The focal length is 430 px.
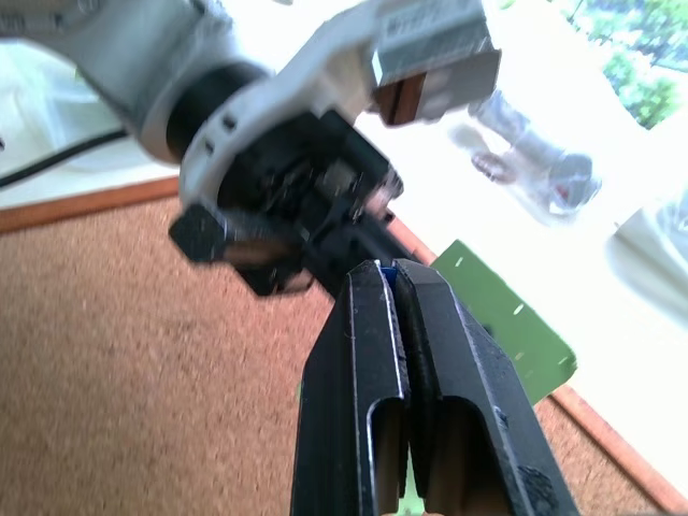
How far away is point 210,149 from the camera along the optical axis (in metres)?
0.13

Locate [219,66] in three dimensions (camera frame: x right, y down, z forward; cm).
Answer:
(-4.0, -6.5, 14.2)

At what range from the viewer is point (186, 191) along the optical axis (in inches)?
5.30

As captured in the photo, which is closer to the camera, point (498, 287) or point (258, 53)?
point (498, 287)

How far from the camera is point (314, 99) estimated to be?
0.12m

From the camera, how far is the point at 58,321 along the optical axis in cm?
19.3

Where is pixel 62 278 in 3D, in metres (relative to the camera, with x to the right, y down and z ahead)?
(-0.138, 0.011, 0.209)

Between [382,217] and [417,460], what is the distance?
0.09 metres

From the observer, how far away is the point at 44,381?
0.17 m

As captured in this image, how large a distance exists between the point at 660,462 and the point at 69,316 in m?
0.31

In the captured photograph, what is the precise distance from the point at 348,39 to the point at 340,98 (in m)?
0.02

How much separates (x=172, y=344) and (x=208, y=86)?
121 mm

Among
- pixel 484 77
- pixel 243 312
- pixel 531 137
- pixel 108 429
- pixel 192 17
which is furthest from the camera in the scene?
pixel 531 137

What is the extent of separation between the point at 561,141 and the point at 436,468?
34.8cm

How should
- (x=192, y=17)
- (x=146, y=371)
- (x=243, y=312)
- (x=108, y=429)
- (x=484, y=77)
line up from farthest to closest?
(x=243, y=312), (x=146, y=371), (x=108, y=429), (x=192, y=17), (x=484, y=77)

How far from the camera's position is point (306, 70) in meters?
0.12

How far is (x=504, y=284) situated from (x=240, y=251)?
80 millimetres

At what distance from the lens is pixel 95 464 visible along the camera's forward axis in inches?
6.22

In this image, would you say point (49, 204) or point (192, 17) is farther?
point (49, 204)

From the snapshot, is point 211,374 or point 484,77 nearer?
point 484,77

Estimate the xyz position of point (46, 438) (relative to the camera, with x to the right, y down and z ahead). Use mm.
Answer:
(-112, 69, 160)

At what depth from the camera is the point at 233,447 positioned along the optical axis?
17.5 centimetres

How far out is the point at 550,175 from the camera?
0.34 metres
